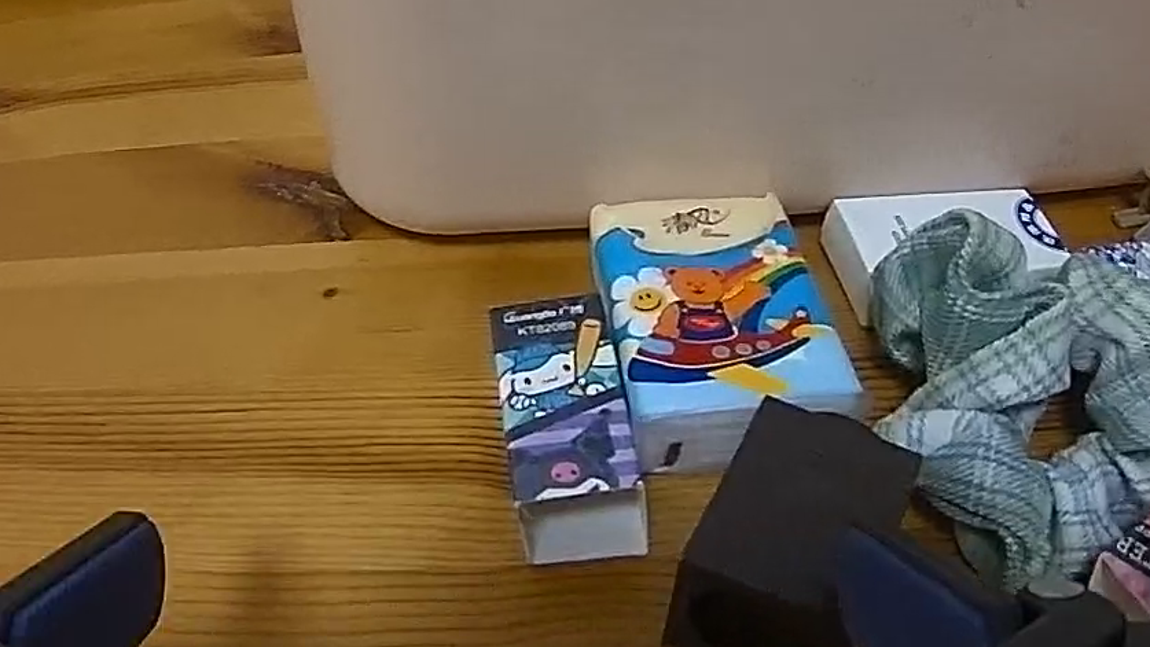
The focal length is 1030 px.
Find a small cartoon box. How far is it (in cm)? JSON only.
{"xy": [570, 434], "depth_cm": 18.6}
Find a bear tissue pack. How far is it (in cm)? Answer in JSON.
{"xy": [716, 324], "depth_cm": 20.8}
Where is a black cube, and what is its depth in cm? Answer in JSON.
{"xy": [778, 551], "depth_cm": 15.8}
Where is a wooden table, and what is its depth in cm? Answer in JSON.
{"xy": [91, 276], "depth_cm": 25.5}
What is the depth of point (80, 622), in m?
0.11
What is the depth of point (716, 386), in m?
0.20
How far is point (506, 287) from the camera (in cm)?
24.8
